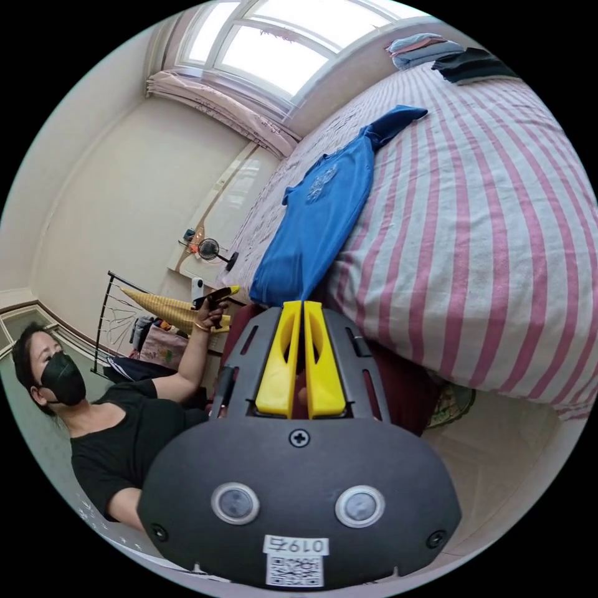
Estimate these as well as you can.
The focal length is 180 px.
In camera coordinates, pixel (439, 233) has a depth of 0.18 m.
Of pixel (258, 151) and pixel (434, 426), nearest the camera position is pixel (434, 426).
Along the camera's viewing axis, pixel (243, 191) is 2.31 m out.
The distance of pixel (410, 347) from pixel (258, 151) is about 3.49 m.
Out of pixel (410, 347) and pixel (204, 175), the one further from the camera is pixel (204, 175).
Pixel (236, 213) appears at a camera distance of 2.31 m.
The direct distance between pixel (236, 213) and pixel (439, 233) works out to 2.73 m.
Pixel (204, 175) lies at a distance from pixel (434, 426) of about 3.61 m.
